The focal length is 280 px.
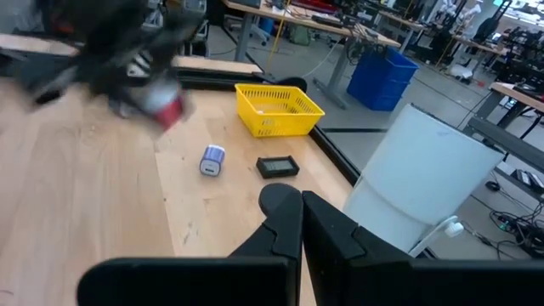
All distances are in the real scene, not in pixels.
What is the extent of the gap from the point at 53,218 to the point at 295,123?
384 mm

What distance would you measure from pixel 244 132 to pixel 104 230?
0.947ft

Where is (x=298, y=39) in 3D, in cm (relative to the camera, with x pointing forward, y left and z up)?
(430.5, -40.6, 178.6)

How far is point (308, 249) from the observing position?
0.09m

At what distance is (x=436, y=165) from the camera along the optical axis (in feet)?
0.85

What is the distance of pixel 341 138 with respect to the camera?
232.8 cm

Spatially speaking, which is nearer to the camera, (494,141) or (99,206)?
(99,206)

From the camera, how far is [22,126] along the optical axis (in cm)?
37.5

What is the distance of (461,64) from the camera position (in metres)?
4.68

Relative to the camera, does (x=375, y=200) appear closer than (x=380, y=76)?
Yes

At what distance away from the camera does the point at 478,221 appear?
1.93 metres

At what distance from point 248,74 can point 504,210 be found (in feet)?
8.00

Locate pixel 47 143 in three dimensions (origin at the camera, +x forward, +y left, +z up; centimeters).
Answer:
(36.3, 30.0, 1.4)

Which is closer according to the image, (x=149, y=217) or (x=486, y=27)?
(x=149, y=217)

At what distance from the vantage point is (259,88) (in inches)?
22.44

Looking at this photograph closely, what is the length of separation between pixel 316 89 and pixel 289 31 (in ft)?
5.16

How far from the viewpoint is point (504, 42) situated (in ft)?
13.67

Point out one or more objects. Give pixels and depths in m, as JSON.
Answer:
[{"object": "blue bin", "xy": [387, 76], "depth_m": 2.775}]
